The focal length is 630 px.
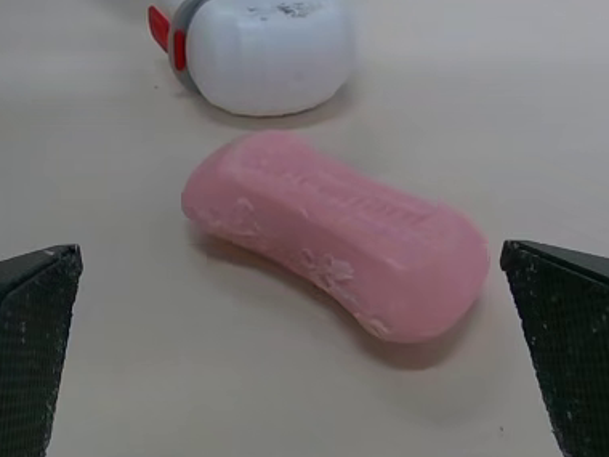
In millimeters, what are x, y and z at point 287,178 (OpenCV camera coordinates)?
(-5, -14, 182)

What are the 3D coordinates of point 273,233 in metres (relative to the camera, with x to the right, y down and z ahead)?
(-0.009, 0.001, 0.177)

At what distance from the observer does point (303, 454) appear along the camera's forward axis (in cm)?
13.5

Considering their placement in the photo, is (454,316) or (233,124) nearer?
(454,316)

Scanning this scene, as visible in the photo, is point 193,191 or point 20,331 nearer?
point 20,331

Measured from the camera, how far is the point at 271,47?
232mm

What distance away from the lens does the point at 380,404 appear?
14.7 centimetres

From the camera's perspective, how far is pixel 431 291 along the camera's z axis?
0.161 m

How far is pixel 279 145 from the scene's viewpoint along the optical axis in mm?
196

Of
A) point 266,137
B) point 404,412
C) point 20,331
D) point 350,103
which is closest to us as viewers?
point 20,331

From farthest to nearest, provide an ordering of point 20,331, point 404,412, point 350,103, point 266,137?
point 350,103, point 266,137, point 404,412, point 20,331

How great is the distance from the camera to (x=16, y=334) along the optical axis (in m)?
0.071

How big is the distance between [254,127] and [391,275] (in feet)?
0.335

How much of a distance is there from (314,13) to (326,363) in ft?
0.462

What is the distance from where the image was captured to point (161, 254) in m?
0.178

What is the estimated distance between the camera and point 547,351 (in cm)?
9.4

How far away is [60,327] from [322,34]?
7.00 inches

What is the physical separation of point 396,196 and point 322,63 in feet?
0.276

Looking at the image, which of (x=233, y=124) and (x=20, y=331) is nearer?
(x=20, y=331)

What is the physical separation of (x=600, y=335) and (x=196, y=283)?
0.364 feet

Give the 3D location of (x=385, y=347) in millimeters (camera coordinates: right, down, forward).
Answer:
(20, 30, 160)

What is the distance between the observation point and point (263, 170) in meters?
0.185

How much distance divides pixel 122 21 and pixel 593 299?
0.922 feet
